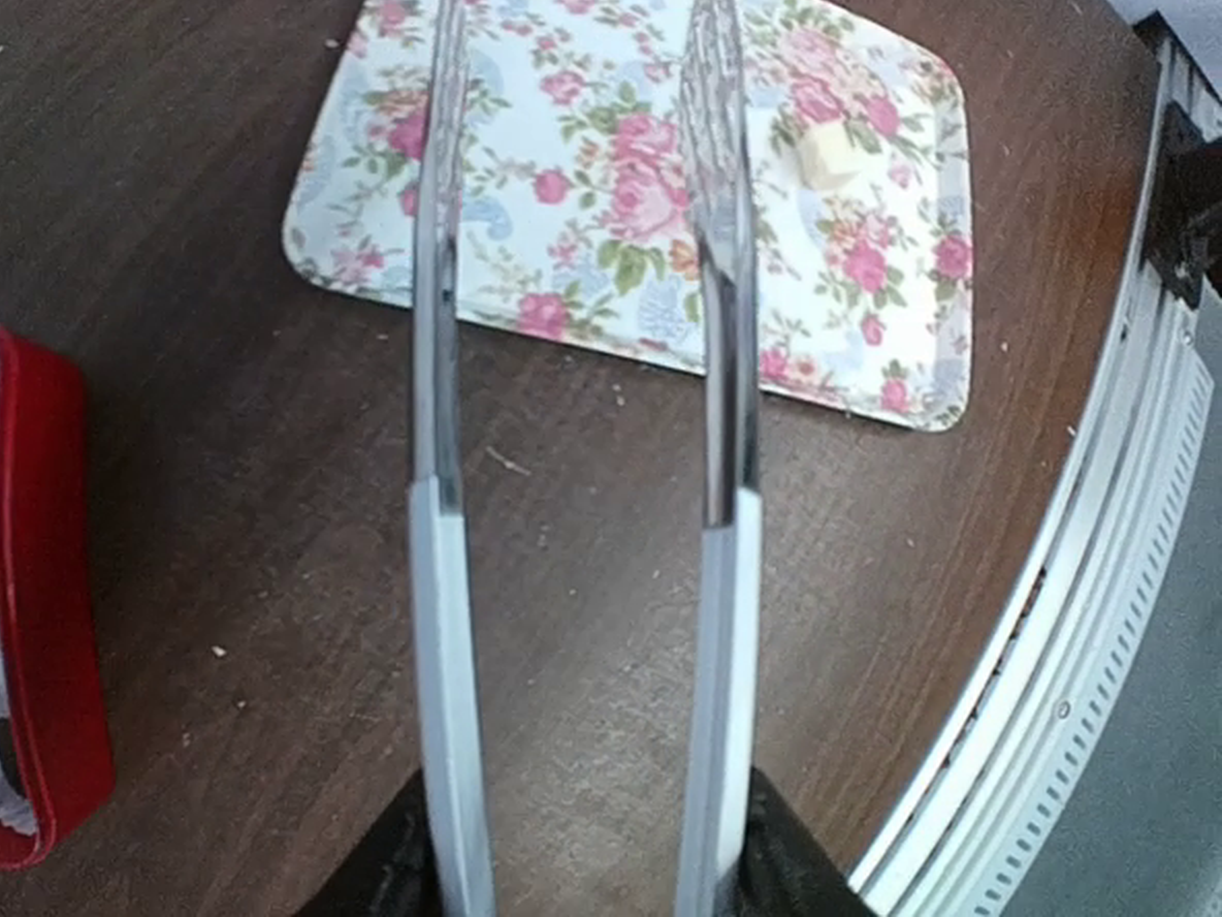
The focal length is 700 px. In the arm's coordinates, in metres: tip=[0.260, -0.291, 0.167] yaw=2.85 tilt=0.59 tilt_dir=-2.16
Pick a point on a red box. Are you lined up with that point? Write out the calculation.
Red box: pixel (40, 571)
Spot straight below the gripper: (501, 644)
Offset right in the image ~ -0.161 m
Offset up in the image ~ 0.021 m
Image right, in the arm's axes = (cos(yaw), sin(yaw)) = (cos(2.85), sin(2.85)) = (-0.958, 0.287)
Image up, in the arm's axes = (-sin(yaw), cos(yaw)) = (-0.287, -0.958)
Move = offset right * image right + offset up * image up = -0.161 * (-0.958, 0.287) + 0.021 * (-0.287, -0.958) = (0.148, -0.066) m
Goal = tip + move = (0.260, -0.291) + (0.148, -0.066) = (0.408, -0.357) m
Length of the move = sqrt(0.148**2 + (-0.066)**2) = 0.162 m
Lined up (within 0.02 m)? 0.162 >= 0.02, so no
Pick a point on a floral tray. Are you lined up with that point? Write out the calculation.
Floral tray: pixel (576, 255)
Spot straight below the gripper: (501, 644)
Offset right in the image ~ 0.025 m
Offset up in the image ~ 0.147 m
Image right, in the arm's axes = (cos(yaw), sin(yaw)) = (cos(2.85), sin(2.85)) = (-0.958, 0.287)
Image up, in the arm's axes = (-sin(yaw), cos(yaw)) = (-0.287, -0.958)
Move = offset right * image right + offset up * image up = 0.025 * (-0.958, 0.287) + 0.147 * (-0.287, -0.958) = (-0.066, -0.134) m
Goal = tip + move = (0.260, -0.291) + (-0.066, -0.134) = (0.194, -0.425) m
Length of the move = sqrt((-0.066)**2 + (-0.134)**2) = 0.149 m
Lined up (within 0.02 m)? 0.149 >= 0.02, so no
